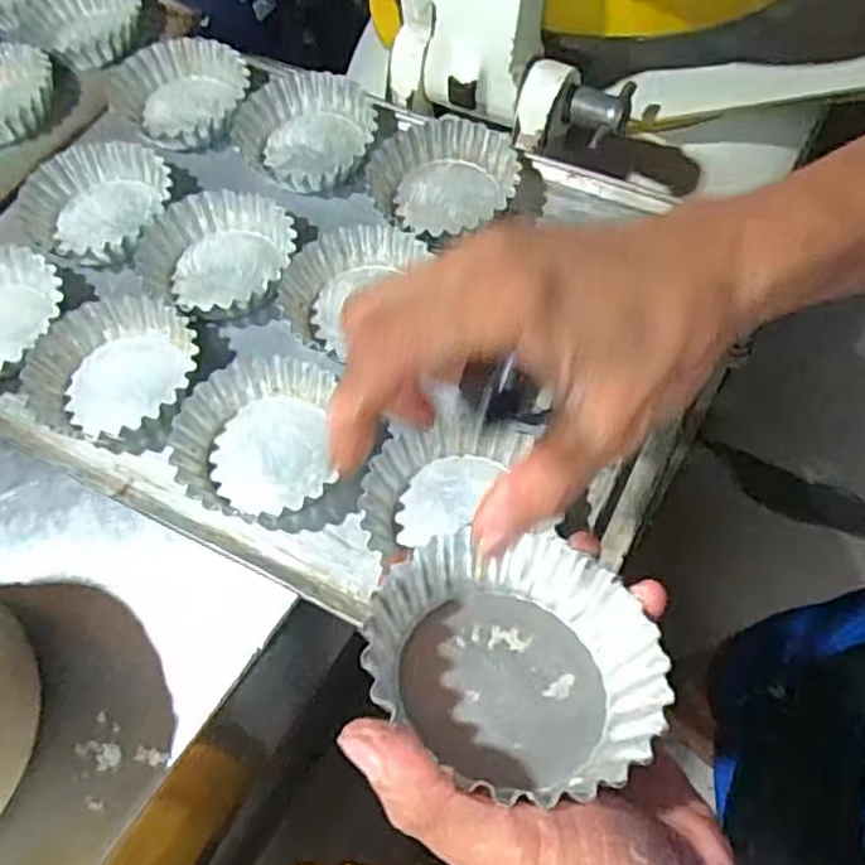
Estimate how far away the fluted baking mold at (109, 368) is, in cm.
46.0
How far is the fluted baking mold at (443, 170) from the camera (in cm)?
51.6
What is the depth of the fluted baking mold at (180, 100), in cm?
57.4
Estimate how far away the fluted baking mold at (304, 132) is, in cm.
54.6
